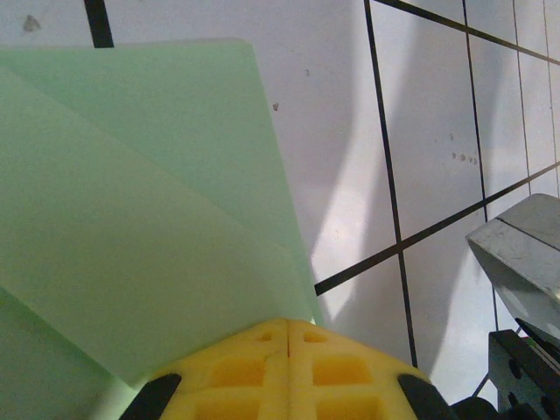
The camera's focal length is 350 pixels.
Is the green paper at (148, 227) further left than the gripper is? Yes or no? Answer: Yes.
